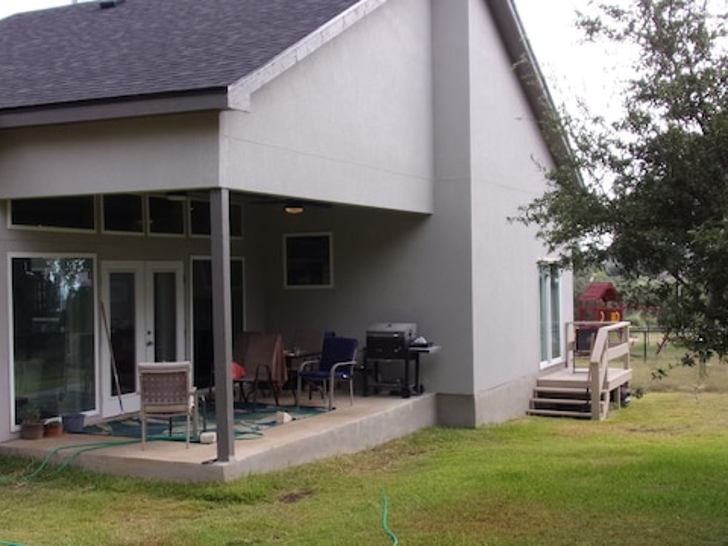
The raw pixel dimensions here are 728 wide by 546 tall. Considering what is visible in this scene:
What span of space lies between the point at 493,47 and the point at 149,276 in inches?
262

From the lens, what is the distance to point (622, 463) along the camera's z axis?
949cm

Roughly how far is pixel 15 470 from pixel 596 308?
66.9 feet

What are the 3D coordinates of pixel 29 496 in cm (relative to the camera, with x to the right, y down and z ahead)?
(-295, 197, 757)

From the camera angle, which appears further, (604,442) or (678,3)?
(604,442)

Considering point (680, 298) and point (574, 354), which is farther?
point (574, 354)

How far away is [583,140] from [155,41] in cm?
544

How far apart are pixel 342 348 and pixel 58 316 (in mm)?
3667

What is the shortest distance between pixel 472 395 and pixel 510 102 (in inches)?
205

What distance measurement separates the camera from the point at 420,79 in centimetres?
1244

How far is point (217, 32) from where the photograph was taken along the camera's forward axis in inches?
388

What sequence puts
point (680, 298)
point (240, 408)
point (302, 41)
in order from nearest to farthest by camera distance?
1. point (680, 298)
2. point (302, 41)
3. point (240, 408)

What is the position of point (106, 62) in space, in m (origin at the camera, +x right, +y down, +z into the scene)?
(-2.80, -2.29, 9.36)

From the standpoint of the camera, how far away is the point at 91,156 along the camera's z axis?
8313 millimetres

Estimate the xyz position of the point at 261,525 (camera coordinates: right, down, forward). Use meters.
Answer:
(-0.79, 1.96, 6.68)

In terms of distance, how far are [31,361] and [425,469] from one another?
14.5ft

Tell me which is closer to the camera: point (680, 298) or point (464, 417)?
point (680, 298)

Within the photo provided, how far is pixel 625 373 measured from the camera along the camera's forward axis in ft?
54.3

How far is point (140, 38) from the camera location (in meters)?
10.4

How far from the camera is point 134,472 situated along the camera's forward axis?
807 centimetres

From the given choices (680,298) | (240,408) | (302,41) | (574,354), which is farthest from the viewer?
(574,354)

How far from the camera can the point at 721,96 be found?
6132 millimetres

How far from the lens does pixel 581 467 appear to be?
30.1 feet
